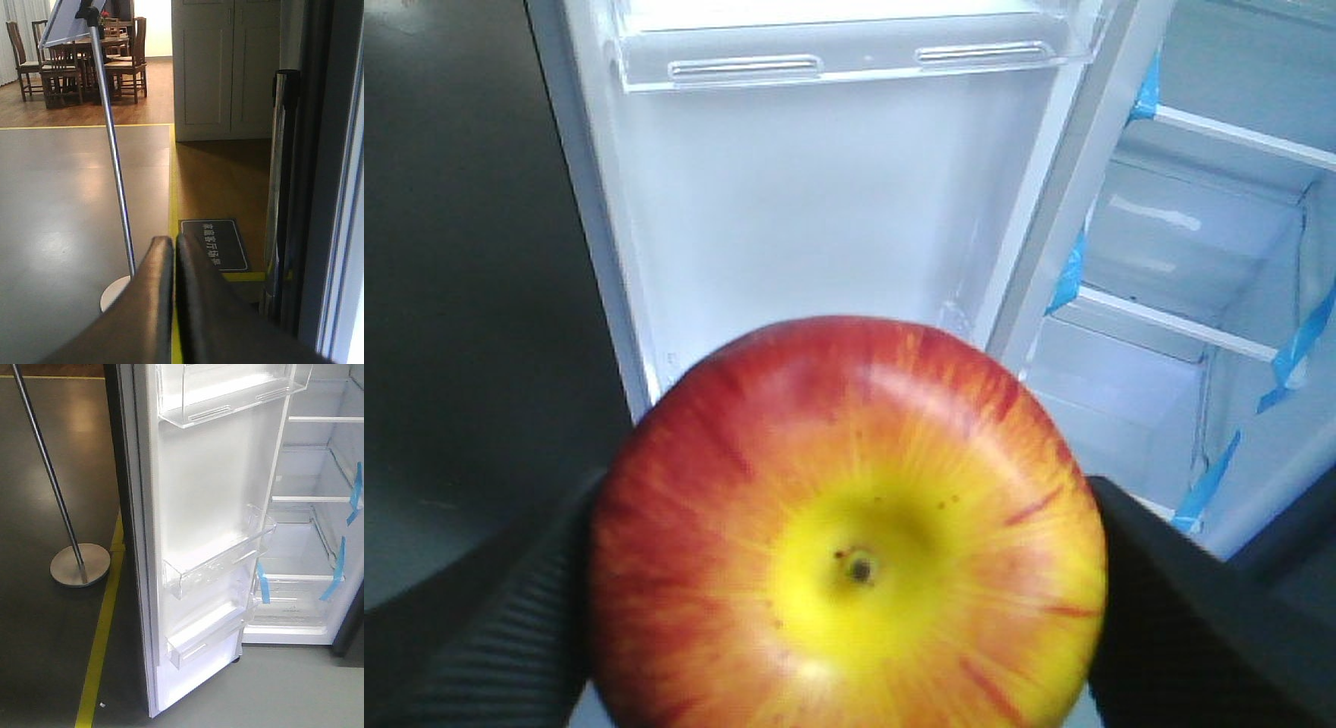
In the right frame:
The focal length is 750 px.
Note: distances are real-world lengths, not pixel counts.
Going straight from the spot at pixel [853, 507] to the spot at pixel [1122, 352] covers 48.8 inches.
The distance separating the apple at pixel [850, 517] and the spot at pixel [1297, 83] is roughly 42.3 inches.
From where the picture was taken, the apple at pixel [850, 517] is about 3.7 inches away.
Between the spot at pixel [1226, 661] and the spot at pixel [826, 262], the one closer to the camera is the spot at pixel [1226, 661].
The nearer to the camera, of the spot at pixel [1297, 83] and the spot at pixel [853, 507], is the spot at pixel [853, 507].
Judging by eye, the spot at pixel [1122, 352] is 49.0 inches from the camera.
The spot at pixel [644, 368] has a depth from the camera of 23.7 inches.
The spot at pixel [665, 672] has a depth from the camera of 2.6 inches.
